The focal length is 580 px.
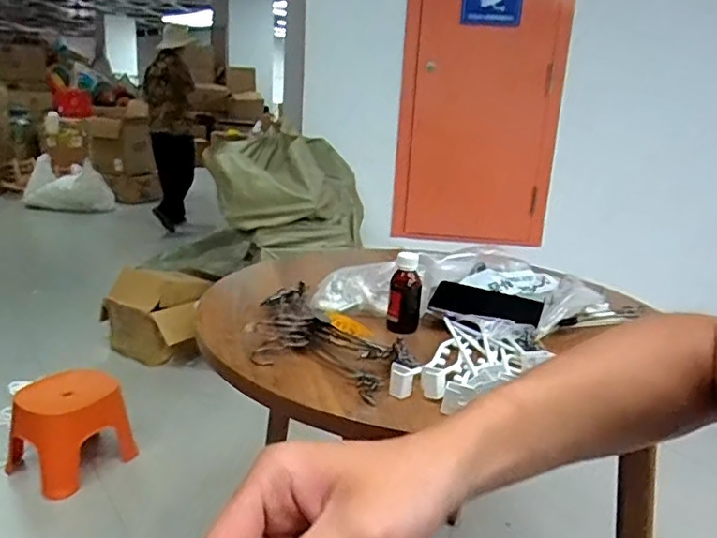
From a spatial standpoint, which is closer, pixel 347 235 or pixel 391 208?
pixel 347 235

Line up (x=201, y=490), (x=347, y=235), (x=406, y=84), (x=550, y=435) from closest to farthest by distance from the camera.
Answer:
(x=550, y=435) → (x=201, y=490) → (x=347, y=235) → (x=406, y=84)

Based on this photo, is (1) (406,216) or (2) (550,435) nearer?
(2) (550,435)

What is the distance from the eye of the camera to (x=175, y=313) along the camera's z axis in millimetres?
2059

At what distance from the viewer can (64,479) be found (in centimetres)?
146.4

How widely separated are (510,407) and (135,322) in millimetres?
1984

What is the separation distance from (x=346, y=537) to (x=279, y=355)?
48.9cm

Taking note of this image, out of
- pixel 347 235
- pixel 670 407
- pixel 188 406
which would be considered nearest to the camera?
pixel 670 407

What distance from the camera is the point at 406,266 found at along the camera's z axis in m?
0.816

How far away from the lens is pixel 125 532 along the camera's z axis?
1376 mm

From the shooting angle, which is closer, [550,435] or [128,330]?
[550,435]

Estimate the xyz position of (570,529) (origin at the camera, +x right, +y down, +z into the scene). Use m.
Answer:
(0.471, 0.579, 1.296)

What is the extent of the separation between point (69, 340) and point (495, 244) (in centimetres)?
195.4

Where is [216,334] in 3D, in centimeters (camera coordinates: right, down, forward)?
(-19.5, 8.9, 79.7)

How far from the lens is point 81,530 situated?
53.15 inches

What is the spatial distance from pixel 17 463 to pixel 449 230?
199.3 cm

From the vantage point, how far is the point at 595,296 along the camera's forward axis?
2.937 feet

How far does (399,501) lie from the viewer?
0.263m

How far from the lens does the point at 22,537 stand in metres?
1.286

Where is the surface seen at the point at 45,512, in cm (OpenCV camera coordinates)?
(-73.4, 57.0, 136.7)

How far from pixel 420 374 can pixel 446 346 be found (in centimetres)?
9.4

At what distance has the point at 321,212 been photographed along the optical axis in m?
2.014

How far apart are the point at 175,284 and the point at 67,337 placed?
577 millimetres
